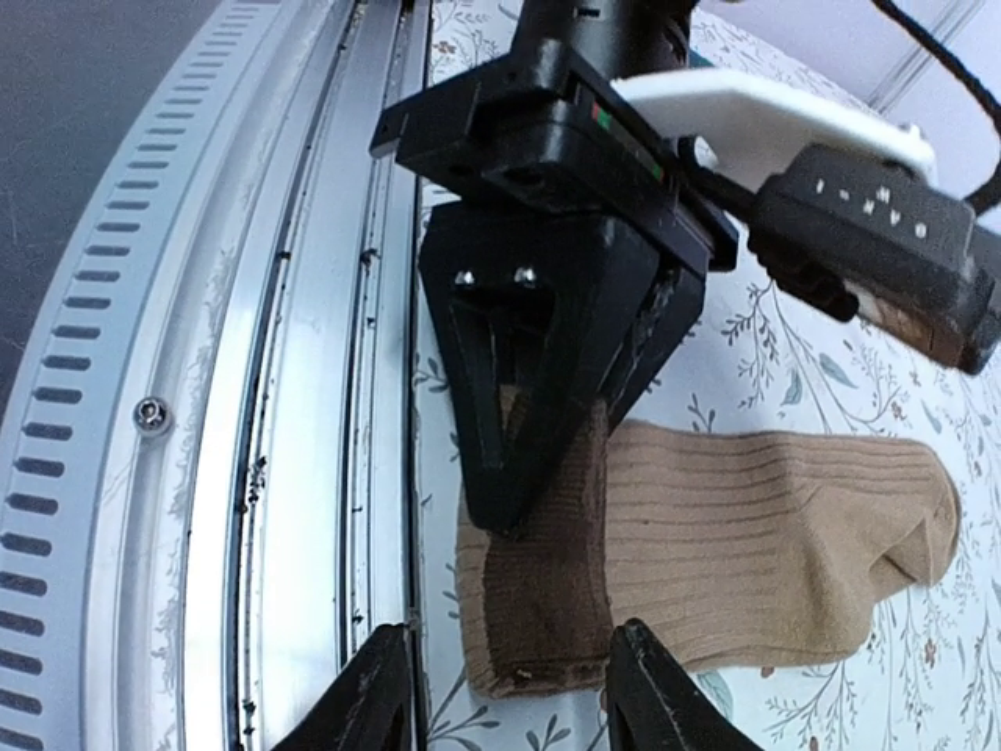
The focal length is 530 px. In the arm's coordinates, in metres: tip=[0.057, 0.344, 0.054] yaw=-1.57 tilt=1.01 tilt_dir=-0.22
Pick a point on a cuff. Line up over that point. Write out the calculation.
Cuff: pixel (540, 626)
Where the gripper would land: (466, 649)
Error right in the picture ≈ 0.013 m
Error up in the picture ≈ 0.005 m
Picture right, in the arm's axes = (cos(yaw), sin(yaw)) = (cos(-1.57), sin(-1.57)) = (0.001, -1.000)
Picture up, in the arm's axes = (-sin(yaw), cos(yaw)) = (1.000, 0.001)
Move = error right × picture right + error up × picture up = 0.013 × (0.001, -1.000) + 0.005 × (1.000, 0.001) = (0.005, -0.013) m
Target = tip + move = (0.057, 0.344) + (0.005, -0.013) = (0.062, 0.331) m
Length of the move = √(0.005² + (-0.013)²) = 0.014 m
Lined up already (within 0.02 m)? 0.014 < 0.02, so yes
